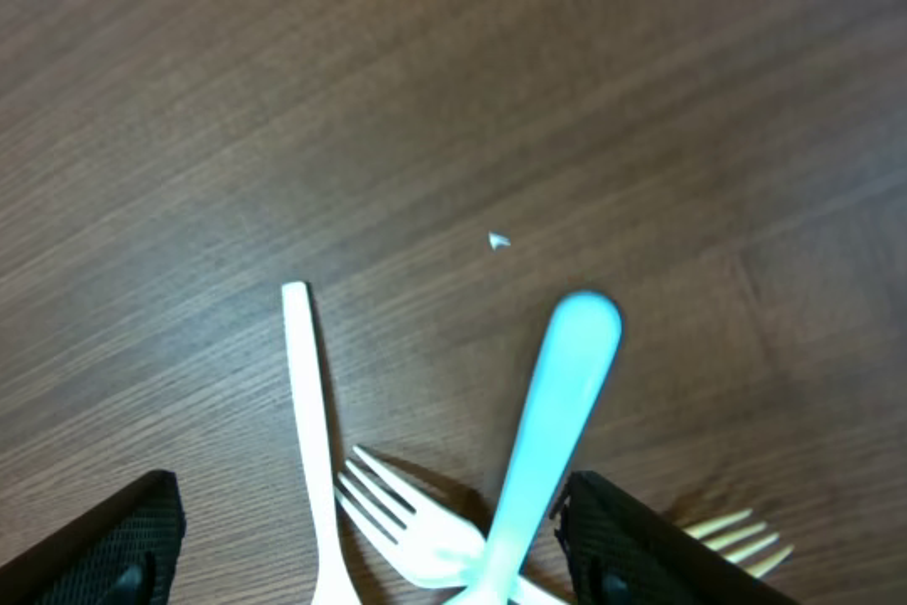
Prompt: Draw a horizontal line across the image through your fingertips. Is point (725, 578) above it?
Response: No.

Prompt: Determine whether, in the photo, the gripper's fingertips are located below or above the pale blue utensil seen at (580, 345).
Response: The gripper's fingertips appear below the pale blue utensil seen at (580, 345) in the photo.

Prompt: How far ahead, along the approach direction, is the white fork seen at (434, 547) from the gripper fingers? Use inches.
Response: That'd be 2.1 in.

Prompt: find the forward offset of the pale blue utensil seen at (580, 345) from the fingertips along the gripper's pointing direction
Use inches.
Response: 3.1 in from the fingertips.

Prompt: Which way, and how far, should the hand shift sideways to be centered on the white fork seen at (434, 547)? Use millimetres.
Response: From here, 20 mm to the right.

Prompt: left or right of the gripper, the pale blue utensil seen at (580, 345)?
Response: Right, that's it.

